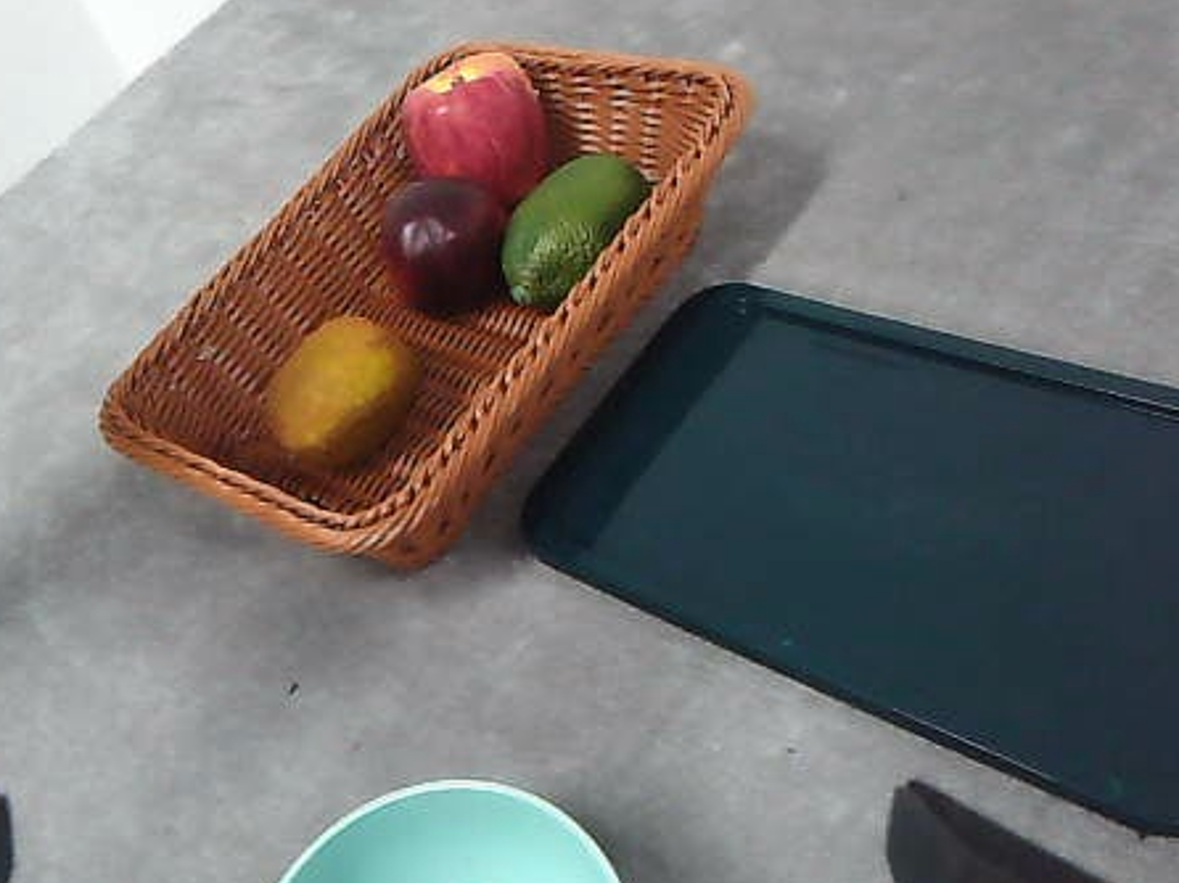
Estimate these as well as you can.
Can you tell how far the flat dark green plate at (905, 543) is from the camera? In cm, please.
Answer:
42.9
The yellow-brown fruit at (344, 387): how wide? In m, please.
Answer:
0.069
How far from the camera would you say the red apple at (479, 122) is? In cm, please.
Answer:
55.9
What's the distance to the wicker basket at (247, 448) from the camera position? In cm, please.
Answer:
56.9
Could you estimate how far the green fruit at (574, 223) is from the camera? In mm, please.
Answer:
513
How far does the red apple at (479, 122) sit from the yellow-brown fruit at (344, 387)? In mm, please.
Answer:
153
